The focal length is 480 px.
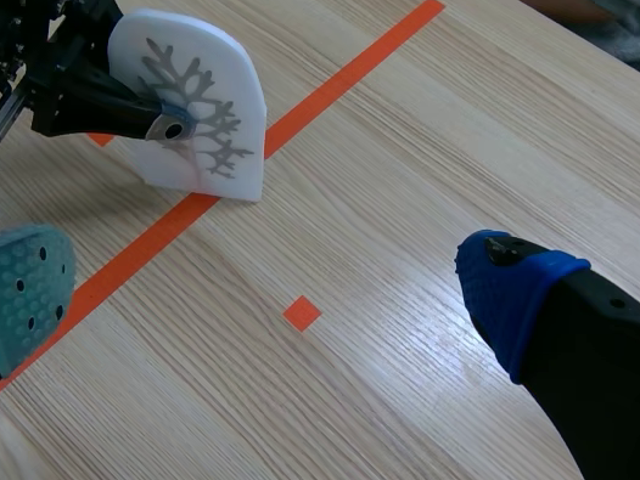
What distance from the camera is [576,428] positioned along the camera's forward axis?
83mm

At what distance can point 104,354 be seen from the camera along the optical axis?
1.021 ft

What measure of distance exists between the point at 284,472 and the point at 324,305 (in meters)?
0.110

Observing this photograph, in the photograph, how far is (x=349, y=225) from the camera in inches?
14.35

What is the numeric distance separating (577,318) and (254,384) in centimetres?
26.0

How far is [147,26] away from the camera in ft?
0.807

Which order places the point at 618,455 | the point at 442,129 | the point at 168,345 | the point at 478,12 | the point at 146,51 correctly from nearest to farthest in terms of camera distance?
the point at 618,455 < the point at 146,51 < the point at 168,345 < the point at 442,129 < the point at 478,12

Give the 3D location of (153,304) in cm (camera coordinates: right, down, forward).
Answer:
(-11.5, 4.5, 32.7)

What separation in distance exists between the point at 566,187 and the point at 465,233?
103 millimetres

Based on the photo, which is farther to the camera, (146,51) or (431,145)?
(431,145)

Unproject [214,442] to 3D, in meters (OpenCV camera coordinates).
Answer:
(-0.066, 0.127, 0.296)

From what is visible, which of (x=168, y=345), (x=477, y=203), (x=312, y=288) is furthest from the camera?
(x=477, y=203)

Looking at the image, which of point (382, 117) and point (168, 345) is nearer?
point (168, 345)

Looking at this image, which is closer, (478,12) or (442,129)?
(442,129)

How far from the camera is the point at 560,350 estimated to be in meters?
0.086

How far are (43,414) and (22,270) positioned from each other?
255mm

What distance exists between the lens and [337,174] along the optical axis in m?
0.382

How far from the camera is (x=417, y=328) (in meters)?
0.337

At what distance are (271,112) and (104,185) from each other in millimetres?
147

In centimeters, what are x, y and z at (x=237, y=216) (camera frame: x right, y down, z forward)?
(-6.2, -1.8, 36.0)

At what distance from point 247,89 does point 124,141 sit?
0.500 feet

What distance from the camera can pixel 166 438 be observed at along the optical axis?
0.295 metres

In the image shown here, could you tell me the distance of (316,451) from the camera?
299 mm
